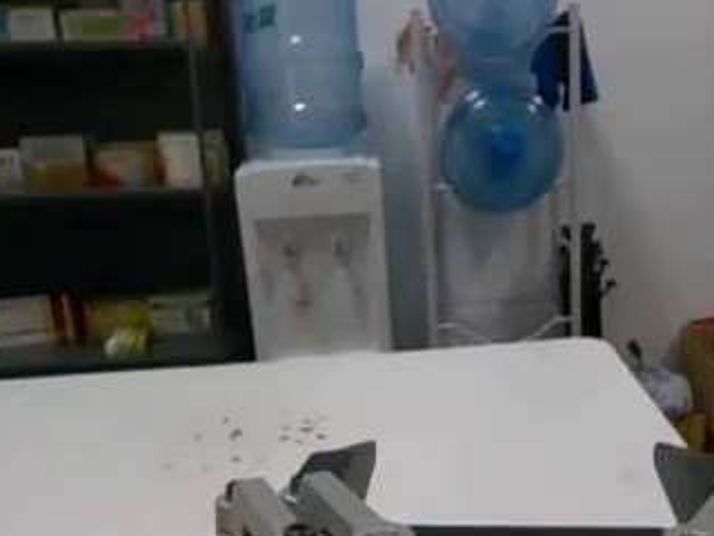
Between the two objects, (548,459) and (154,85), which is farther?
(154,85)

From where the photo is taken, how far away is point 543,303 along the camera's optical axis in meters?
2.004

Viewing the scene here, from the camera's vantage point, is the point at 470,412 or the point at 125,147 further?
the point at 125,147

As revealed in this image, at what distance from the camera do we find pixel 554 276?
6.487 ft

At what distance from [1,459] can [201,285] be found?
140.0 cm

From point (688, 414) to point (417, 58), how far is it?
1130 millimetres

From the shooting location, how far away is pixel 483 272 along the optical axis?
6.554 feet

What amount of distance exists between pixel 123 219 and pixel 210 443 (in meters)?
1.480

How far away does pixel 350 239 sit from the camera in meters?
1.607

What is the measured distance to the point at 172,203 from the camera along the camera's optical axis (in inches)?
76.42

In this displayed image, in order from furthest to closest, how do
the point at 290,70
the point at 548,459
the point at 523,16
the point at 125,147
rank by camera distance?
the point at 125,147
the point at 290,70
the point at 523,16
the point at 548,459

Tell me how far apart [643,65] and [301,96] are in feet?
3.033

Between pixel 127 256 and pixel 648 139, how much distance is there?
1409 millimetres

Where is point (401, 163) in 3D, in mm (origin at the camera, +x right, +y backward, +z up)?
(125, -1951, 277)

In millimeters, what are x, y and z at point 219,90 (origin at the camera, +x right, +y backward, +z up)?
(-332, -1910, 443)

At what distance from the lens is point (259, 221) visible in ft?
5.227

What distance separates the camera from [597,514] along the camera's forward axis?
0.427 m

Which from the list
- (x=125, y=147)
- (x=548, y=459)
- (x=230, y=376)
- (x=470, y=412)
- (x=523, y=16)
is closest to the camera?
(x=548, y=459)

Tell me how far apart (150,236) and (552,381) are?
1.526 m

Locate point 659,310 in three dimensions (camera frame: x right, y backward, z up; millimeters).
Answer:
(879, -2006, -122)

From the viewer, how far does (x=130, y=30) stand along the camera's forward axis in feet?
5.709

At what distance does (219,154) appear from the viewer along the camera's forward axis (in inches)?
70.70

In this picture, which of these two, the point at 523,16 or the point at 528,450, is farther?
the point at 523,16
